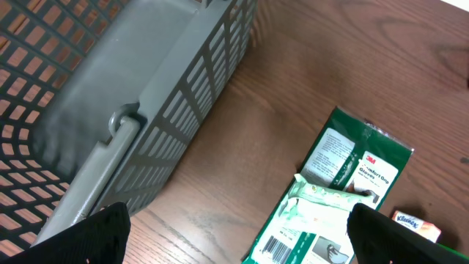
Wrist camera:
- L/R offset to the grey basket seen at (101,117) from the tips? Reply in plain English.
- The lateral offset of the grey basket from the gripper fingertips is 22.6 cm to the left.
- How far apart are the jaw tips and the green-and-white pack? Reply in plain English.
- From the end effector fingertips to the green-and-white pack it is 34.1 cm.
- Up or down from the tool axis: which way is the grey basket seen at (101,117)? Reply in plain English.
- In gripper coordinates, pointing straight at the grey basket seen at (101,117) requires the gripper to move down.
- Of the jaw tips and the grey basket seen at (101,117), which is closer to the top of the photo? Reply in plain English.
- The grey basket seen at (101,117) is nearer the top of the photo than the jaw tips.
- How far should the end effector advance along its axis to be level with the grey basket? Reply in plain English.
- The fingertips would draw even with the grey basket after a forward move of 29.4 cm.
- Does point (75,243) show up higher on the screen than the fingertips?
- No.
